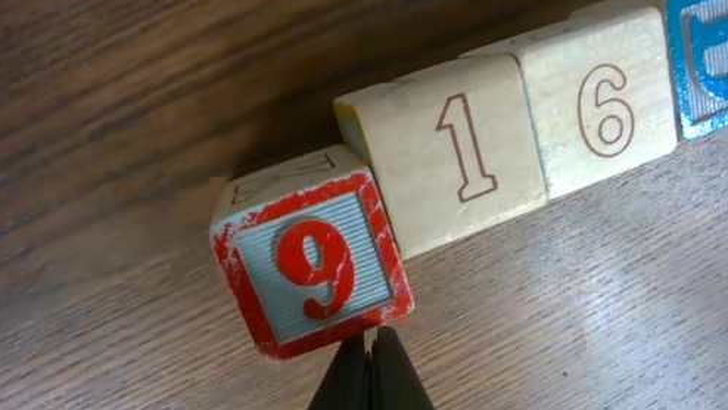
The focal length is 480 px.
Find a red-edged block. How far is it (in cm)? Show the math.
Location: (307, 254)
Opposite edges: (228, 281), (388, 224)
Size in the image = sqrt((388 - 228)**2 + (281 - 224)**2) = 170 px
Actual size ~ 2.8 cm
Depth = focal length * actual size / size in the image = 480 * 2.8 / 170 = 7.9 cm
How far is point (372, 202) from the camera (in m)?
0.078
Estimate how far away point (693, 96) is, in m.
0.093
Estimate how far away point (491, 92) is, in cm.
8.4
